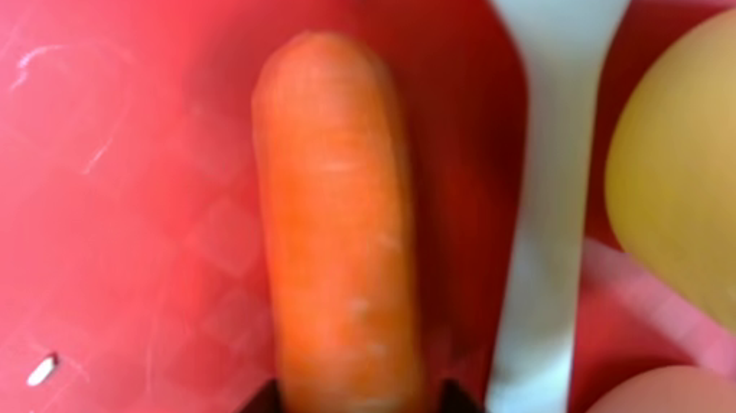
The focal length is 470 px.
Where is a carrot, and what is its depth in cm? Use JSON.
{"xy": [329, 143], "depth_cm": 7.3}
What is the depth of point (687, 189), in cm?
7.5
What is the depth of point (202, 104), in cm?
7.8
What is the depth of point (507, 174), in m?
0.094
